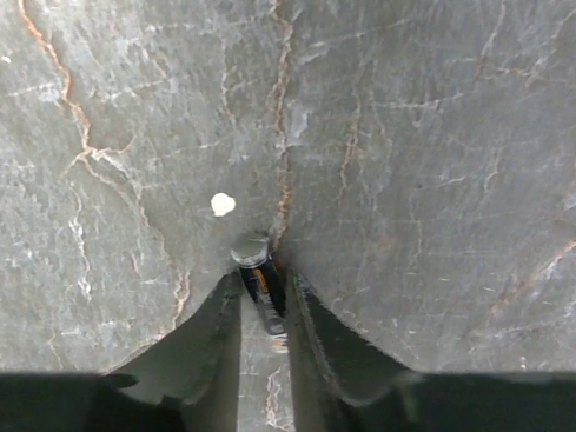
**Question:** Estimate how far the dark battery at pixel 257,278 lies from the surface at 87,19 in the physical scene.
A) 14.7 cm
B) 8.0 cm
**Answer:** B

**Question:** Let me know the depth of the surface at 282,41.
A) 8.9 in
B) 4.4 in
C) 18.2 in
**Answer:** B

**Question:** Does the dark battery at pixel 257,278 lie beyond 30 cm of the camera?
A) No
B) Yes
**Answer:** A

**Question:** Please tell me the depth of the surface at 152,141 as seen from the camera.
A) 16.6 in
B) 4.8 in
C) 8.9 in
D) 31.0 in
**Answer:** B

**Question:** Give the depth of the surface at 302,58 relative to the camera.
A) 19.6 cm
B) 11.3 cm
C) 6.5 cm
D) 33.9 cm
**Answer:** B

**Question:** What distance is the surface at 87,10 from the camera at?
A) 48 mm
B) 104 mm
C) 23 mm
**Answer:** B

